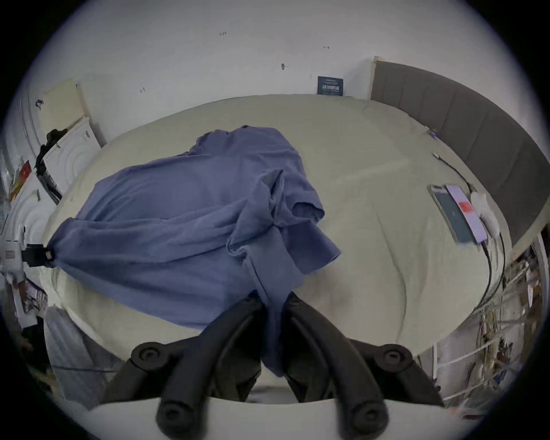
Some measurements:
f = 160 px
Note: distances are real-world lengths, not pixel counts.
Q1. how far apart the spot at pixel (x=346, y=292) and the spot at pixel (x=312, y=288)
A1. about 1.4 inches

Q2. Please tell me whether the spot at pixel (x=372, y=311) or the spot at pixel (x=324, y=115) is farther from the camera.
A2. the spot at pixel (x=324, y=115)

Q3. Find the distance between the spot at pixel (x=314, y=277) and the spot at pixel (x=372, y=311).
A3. about 2.9 inches

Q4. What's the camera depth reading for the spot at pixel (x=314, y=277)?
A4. about 6.3 inches

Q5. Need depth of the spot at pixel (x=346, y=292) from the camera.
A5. about 5.8 inches

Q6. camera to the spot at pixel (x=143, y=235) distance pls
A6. about 6.5 inches

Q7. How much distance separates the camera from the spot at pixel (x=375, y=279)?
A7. about 5.9 inches

